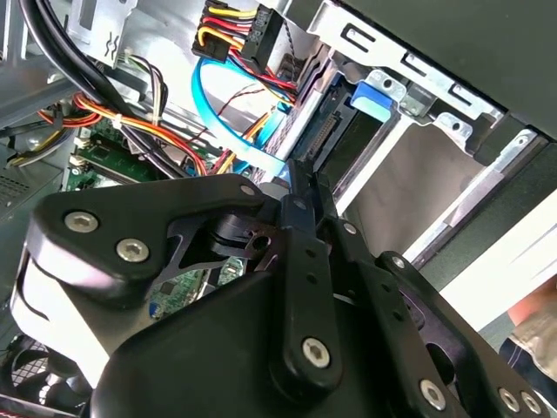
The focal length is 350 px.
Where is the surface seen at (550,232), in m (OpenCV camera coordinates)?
(0.286, 0.027, 0.357)

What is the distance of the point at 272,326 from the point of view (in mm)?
73

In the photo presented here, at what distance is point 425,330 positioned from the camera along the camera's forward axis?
0.337 ft

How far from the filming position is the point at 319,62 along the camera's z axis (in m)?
0.201

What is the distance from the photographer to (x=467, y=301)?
0.418 meters

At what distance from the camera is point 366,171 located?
0.164 metres

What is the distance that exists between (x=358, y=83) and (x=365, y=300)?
0.296 ft

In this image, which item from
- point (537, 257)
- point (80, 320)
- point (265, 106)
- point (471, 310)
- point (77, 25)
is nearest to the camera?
point (80, 320)

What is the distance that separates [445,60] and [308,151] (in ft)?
0.220

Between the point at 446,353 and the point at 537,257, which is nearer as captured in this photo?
the point at 446,353

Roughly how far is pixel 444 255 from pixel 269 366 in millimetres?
127

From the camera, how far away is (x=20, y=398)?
0.295 meters

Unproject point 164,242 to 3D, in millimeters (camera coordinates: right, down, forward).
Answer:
(-26, 8, 79)

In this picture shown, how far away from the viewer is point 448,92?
0.421ft

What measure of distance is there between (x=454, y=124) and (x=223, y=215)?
0.107 metres

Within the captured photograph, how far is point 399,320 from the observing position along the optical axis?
0.277 feet

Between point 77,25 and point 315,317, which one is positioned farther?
point 77,25

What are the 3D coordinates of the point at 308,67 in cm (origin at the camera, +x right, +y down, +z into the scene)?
(2.0, -9.1, 22.5)

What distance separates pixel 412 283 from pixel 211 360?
71 millimetres

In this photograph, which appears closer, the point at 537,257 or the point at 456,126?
the point at 456,126

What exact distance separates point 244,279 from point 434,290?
6.5cm

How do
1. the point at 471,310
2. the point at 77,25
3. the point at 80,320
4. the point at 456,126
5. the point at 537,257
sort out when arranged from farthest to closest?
1. the point at 471,310
2. the point at 537,257
3. the point at 77,25
4. the point at 456,126
5. the point at 80,320

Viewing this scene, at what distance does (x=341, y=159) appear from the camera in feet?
0.532
